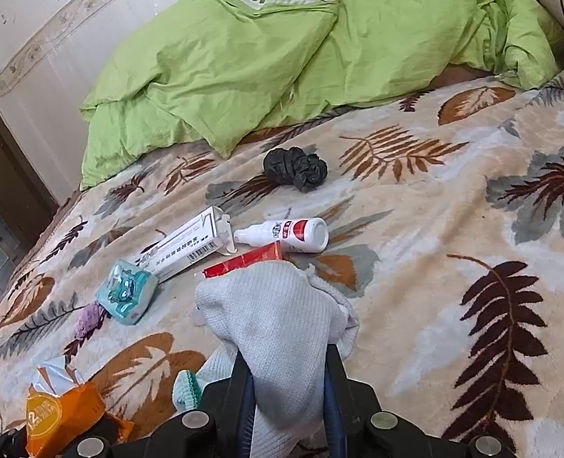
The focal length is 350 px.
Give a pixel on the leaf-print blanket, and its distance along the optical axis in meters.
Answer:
(545, 267), 0.189 meters

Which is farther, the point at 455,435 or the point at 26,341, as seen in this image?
the point at 26,341

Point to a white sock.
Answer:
(279, 324)

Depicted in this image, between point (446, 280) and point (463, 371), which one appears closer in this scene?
point (463, 371)

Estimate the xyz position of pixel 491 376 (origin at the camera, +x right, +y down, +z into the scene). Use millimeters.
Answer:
(114, 77, 151)

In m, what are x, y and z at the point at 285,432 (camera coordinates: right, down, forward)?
(0.001, 0.065, 0.098)

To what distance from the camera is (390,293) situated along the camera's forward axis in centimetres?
23.0

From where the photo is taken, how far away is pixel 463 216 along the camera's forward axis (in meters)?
0.258

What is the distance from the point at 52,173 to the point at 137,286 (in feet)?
3.588

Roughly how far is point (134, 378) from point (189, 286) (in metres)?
0.108

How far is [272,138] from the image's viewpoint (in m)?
0.558

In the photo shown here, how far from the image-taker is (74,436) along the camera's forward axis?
0.146 m

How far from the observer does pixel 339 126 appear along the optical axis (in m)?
0.515

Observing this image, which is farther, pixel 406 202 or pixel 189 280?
pixel 189 280

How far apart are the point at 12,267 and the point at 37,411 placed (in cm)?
102.8

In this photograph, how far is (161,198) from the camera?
0.522 m

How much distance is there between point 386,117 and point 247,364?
0.476 metres

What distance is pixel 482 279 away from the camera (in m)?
0.207

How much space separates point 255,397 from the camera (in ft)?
0.314
